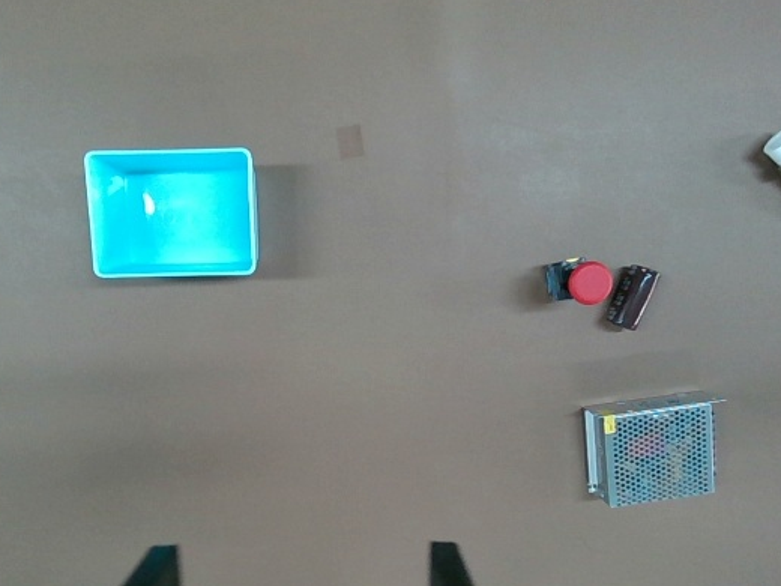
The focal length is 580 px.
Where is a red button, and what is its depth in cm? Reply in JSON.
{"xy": [589, 281], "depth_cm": 51.2}
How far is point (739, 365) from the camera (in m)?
0.605
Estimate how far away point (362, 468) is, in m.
0.618
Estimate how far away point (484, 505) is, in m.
0.626
